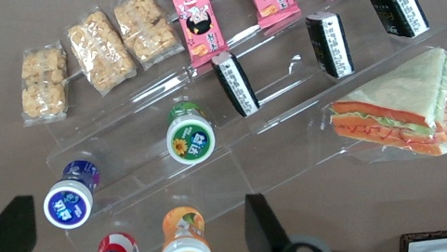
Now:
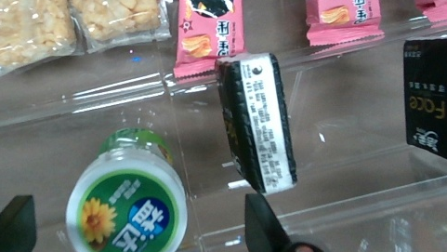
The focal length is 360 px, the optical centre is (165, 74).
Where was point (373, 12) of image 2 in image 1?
[289, 2]
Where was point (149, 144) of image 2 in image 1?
[190, 110]
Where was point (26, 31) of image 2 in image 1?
[109, 69]
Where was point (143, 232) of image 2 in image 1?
[198, 145]
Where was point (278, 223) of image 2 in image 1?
on the gripper
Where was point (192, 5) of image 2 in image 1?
[190, 31]
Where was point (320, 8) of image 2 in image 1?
[259, 9]
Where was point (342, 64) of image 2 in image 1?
[289, 26]
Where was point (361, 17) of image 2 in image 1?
[283, 7]
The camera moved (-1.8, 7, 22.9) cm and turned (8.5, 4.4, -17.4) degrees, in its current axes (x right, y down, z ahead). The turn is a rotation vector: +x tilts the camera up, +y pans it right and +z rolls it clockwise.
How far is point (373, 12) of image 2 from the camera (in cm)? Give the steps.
In image 1: (289, 2)
Lens distortion: small
Corrected for the turn = (289, 2) rotated by (-8.5, -4.4, 17.4) degrees = (265, 91)
Disparity in x = 265 - 373 = -108 px
Pixels from centre = 265 - 165 = 100 px
Depth = (focal length · move right - pixels from centre · move ahead) / disparity = (360 · (-1.8) - 100 · 22.9) / (-108) = (-648 - 2290) / (-108) = -2938 / (-108) = 27.2 cm
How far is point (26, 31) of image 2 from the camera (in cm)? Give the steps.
In image 1: (109, 69)
Lens distortion: small
Corrected for the turn = (109, 69) rotated by (-8.5, -4.4, 17.4) degrees = (76, 101)
Disparity in y = 101 - 31 = 70 px
Pixels from centre = 101 - 74 = 27 px
Depth = (focal length · move down - pixels from centre · move ahead) / disparity = (360 · 7 - 27 · 22.9) / 70 = (2520 - 618.3) / 70 = 1901.7 / 70 = 27.2 cm
